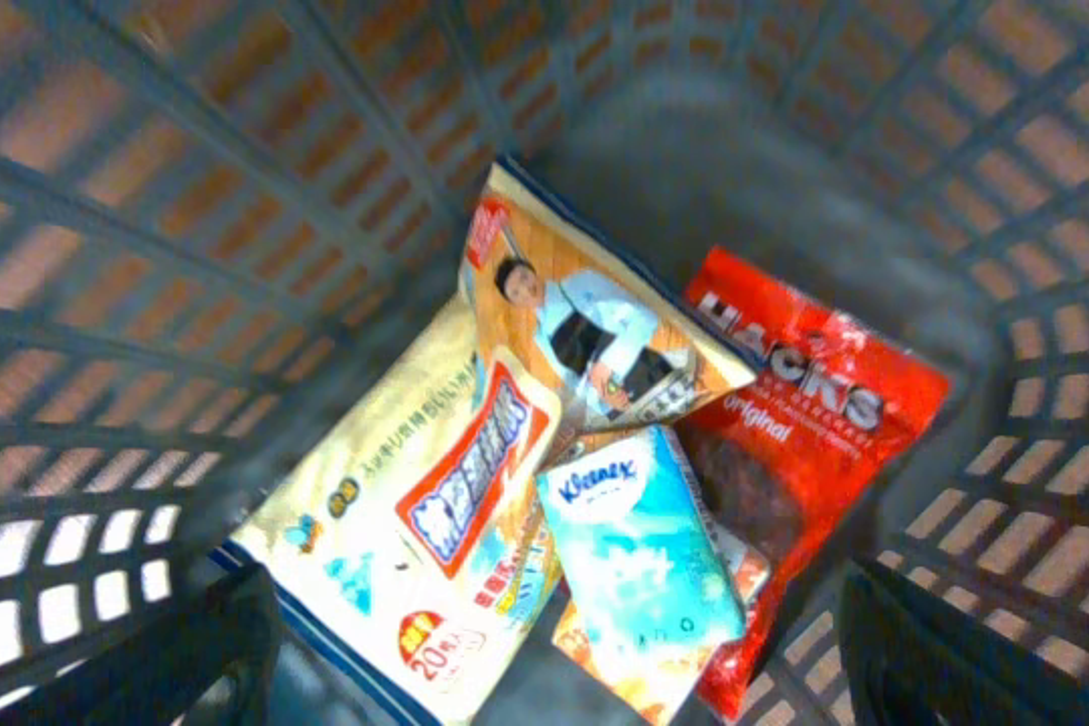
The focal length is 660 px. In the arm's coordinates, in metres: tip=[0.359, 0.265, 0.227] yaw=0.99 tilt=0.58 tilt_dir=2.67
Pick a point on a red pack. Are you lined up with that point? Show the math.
Red pack: pixel (791, 442)
Going straight down, the gripper lands at: (586, 507)
Offset right in the image ≈ 0.081 m
Offset up in the image ≈ 0.024 m
Image right, in the arm's axes = (cos(yaw), sin(yaw)) = (cos(0.99), sin(0.99)) = (0.549, 0.836)
Image up, in the arm's axes = (-sin(yaw), cos(yaw)) = (-0.836, 0.549)
Move = offset right × image right + offset up × image up = 0.081 × (0.549, 0.836) + 0.024 × (-0.836, 0.549) = (0.024, 0.081) m
Target = tip + move = (0.359, 0.265) + (0.024, 0.081) = (0.383, 0.346) m
Length of the move = √(0.024² + 0.081²) = 0.084 m
Lined up (within 0.02 m)? 0.084 ≥ 0.02, so no
